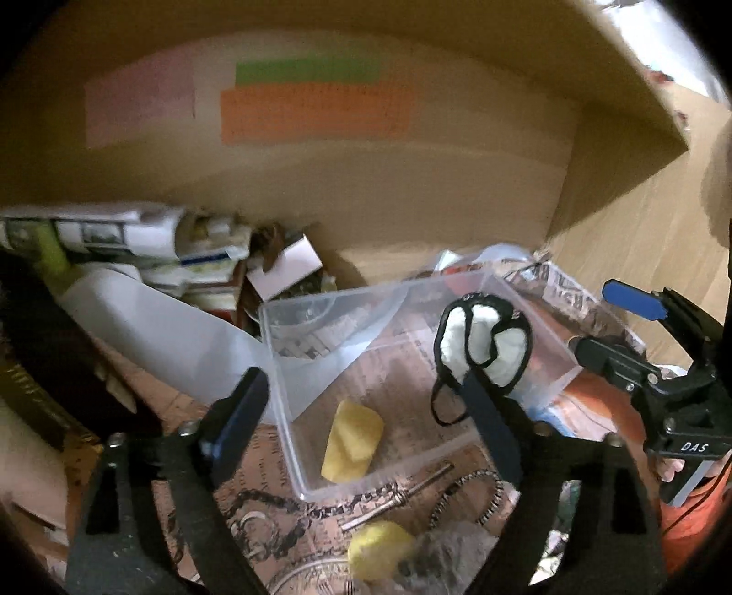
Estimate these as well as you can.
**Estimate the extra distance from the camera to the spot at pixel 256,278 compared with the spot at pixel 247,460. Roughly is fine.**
0.07 m.

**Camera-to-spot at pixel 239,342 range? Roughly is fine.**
0.24 m.

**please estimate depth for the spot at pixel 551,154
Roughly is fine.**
0.34 m.

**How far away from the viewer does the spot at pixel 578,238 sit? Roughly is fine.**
0.37 m.

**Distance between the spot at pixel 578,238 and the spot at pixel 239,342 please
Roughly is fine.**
0.52 m.

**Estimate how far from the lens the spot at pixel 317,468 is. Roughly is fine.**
0.19 m.

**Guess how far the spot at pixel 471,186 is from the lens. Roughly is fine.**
0.35 m.

